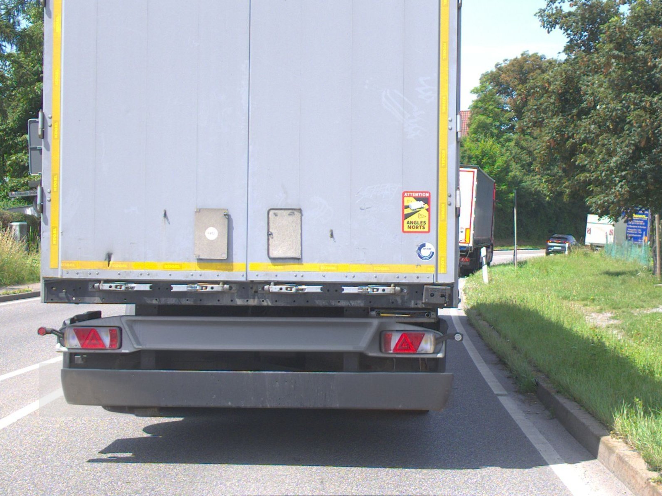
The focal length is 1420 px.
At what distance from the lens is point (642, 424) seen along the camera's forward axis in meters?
9.07

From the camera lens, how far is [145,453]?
9.17m

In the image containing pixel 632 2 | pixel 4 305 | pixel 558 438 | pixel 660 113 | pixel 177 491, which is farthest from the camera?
pixel 632 2

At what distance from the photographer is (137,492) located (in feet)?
26.4

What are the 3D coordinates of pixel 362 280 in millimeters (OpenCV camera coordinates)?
(190, 198, 8647)

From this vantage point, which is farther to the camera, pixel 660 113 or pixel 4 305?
pixel 660 113

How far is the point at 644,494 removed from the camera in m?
7.91

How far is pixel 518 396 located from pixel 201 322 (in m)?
3.68

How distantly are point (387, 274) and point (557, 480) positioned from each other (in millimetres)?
1621

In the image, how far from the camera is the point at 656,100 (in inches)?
1388

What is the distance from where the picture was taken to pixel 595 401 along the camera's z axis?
34.9ft

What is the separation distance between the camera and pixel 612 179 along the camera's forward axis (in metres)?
38.9

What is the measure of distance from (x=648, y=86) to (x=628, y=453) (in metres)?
28.0

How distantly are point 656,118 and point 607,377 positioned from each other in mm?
23296

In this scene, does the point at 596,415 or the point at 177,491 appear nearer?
the point at 177,491

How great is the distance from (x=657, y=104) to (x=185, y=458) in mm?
27794

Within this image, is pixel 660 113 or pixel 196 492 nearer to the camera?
pixel 196 492

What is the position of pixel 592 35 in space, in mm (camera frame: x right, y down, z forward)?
(8010, -6478, 43396)

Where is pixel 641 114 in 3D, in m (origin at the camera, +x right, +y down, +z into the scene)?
(7.76, -3.33, 35.42)

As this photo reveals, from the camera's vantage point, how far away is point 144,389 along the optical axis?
8.70 m

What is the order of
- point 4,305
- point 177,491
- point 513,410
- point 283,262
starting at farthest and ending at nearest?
point 4,305 > point 513,410 > point 283,262 > point 177,491

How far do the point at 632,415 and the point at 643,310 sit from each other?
58.8ft

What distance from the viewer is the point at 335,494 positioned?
8.04 meters
